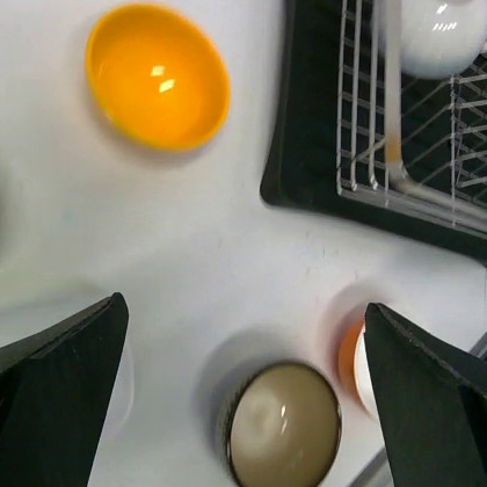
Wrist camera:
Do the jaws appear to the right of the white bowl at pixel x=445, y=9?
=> Nope
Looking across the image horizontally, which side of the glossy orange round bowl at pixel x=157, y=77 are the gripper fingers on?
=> Right
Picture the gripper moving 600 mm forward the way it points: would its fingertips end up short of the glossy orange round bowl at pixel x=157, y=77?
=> Nope
